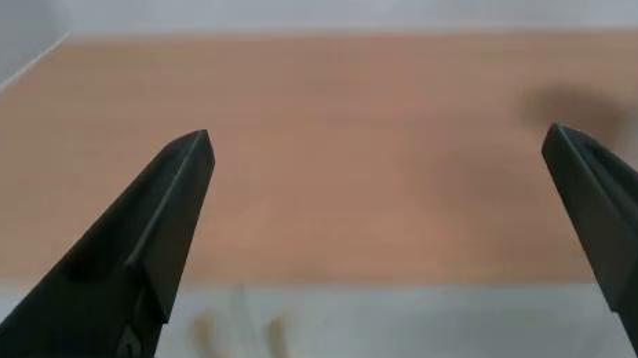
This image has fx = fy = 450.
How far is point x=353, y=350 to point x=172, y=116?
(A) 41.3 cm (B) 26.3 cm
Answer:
(A)
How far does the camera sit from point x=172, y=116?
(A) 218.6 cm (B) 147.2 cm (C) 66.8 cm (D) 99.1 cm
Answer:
(C)
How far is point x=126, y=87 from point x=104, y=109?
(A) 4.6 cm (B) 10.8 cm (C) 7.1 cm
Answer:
(C)
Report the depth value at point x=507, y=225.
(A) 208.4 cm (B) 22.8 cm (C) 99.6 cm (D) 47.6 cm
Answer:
(D)
